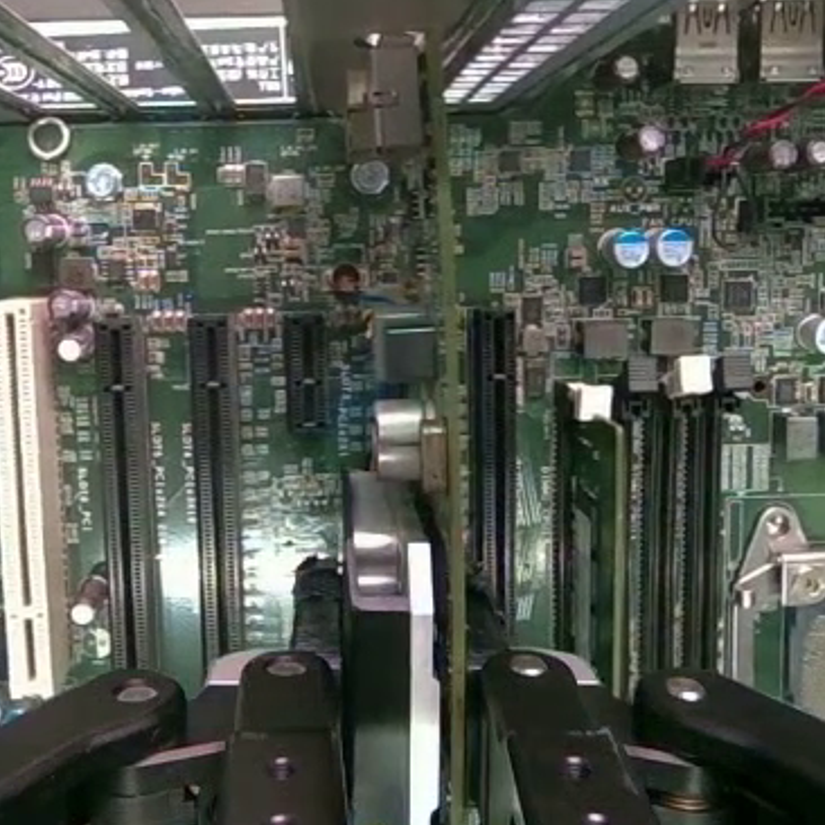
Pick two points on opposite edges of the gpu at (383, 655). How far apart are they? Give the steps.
Real span ≈ 1.1 cm
Edge pixels: (344, 658), (434, 653)
Apparent span = √((434 − 344)² + (658 − 653)²) = 90 px
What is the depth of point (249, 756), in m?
0.09
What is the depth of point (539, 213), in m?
0.20
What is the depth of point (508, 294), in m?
0.20
